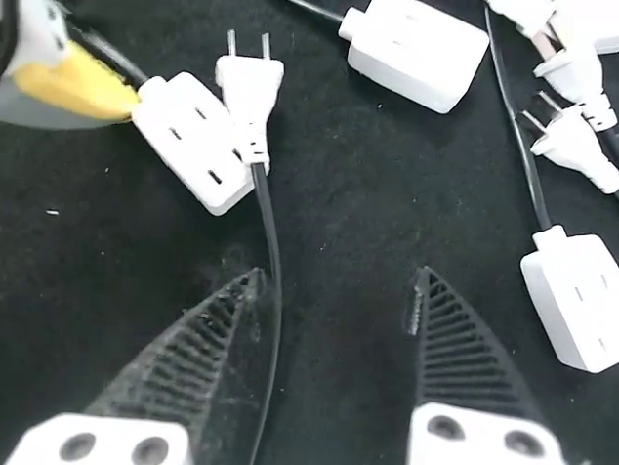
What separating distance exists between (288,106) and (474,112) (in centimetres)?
8.1

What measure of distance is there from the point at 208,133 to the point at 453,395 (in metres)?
0.122

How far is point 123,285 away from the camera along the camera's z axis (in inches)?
6.96

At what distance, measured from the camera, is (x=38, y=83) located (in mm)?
119

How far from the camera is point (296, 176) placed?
0.608 ft

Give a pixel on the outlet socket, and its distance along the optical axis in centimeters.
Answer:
(192, 140), 16.3 centimeters

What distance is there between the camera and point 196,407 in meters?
0.084

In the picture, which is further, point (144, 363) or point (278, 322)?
point (278, 322)

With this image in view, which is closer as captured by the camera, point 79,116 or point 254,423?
point 79,116

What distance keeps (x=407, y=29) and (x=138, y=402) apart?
157 mm

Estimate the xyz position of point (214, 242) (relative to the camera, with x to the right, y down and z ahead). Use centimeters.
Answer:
(-3.9, 0.4, 18.1)

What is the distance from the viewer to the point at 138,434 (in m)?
0.073

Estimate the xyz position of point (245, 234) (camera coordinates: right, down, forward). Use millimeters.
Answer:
(-26, 1, 182)

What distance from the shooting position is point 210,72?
184 millimetres

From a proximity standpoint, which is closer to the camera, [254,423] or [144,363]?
[144,363]

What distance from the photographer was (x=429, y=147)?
0.626 feet

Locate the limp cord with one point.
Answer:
(270,233)

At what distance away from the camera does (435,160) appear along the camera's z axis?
0.191 metres

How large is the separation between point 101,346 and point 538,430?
0.156 metres
